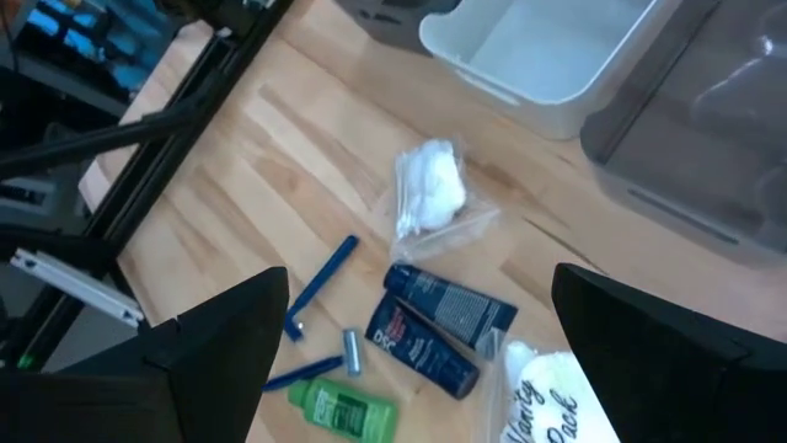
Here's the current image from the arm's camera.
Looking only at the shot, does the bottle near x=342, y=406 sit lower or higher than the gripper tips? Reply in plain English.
In the shot, the bottle near x=342, y=406 appears lower than the gripper tips.
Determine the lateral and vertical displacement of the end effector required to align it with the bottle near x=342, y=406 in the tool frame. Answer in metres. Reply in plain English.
Approximately 0.051 meters to the left and 0.198 meters down.
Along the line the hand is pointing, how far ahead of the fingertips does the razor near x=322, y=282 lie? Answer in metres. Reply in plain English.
Roughly 0.237 meters ahead of the tips.
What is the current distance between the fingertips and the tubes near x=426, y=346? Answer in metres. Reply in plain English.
Distance is 0.216 meters.
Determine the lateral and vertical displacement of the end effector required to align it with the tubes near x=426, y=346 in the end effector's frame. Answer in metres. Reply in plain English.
Aligning the claw with the tubes near x=426, y=346 in gripper coordinates takes 0.015 meters to the right and 0.145 meters down.
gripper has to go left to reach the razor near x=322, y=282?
yes
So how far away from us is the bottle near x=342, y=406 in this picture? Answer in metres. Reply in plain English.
I'd estimate 0.321 meters.
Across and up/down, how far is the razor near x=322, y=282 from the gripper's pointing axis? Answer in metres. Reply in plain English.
To line the gripper up with the razor near x=322, y=282 in its own frame, it should move 0.076 meters to the left and 0.132 meters down.
